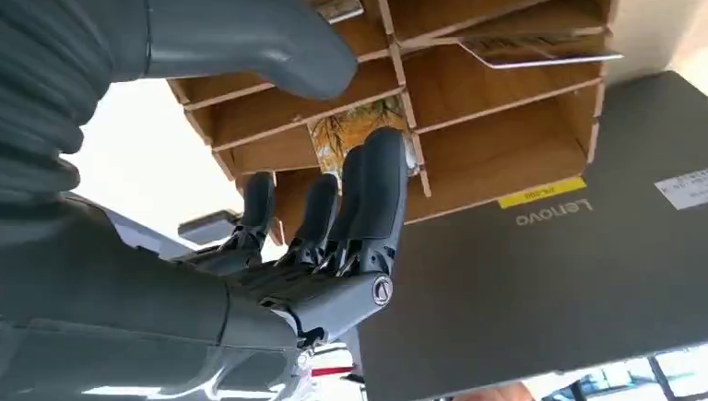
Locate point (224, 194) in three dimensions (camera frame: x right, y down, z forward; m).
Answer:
(-0.145, -0.007, 0.446)

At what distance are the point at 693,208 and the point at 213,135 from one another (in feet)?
1.14

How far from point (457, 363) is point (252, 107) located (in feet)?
0.71

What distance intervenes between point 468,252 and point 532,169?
0.11 m

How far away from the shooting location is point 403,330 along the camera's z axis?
0.991ft

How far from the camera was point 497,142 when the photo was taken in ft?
0.84

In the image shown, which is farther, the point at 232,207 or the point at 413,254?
the point at 232,207

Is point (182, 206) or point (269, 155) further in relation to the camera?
point (182, 206)

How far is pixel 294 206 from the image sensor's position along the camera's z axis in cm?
26.7

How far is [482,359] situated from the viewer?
0.27 metres

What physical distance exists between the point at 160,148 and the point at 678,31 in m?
0.48

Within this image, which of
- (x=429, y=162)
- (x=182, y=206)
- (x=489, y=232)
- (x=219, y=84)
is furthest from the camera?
(x=182, y=206)

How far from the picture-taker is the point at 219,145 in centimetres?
20.5

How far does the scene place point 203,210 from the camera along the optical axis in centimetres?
46.5

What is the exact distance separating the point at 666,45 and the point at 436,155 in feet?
0.94

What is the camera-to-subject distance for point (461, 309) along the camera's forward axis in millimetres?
301

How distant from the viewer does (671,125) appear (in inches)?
13.99

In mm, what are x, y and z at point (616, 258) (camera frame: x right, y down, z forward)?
(195, 43, 294)

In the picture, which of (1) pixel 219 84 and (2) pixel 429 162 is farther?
(2) pixel 429 162

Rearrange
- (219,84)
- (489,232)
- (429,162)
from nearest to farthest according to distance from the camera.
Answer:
(219,84), (429,162), (489,232)

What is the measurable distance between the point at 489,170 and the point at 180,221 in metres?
0.37

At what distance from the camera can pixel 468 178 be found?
0.816ft

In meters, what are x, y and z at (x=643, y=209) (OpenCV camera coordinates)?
(0.229, 0.007, 0.312)
